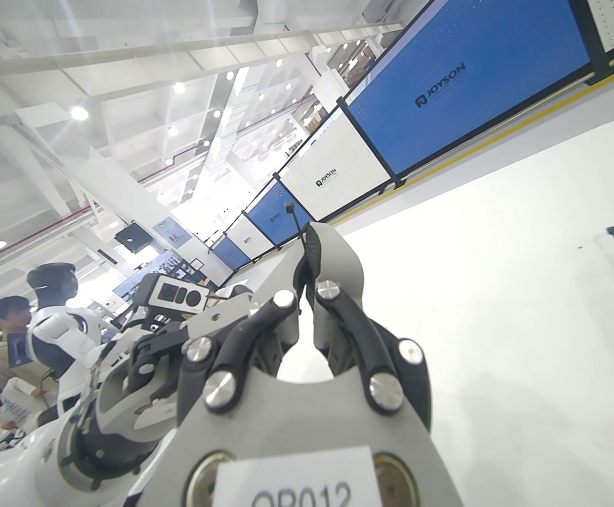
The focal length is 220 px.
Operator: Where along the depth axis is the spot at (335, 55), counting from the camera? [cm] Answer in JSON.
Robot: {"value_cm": 531.1}
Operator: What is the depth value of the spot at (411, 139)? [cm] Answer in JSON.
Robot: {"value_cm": 209.8}
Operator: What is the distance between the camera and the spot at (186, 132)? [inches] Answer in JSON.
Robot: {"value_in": 170.5}
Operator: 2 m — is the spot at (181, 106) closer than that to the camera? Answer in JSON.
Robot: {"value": false}
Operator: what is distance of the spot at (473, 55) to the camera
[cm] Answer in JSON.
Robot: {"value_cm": 154.3}
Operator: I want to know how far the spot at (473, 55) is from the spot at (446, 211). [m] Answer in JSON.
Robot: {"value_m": 1.929}
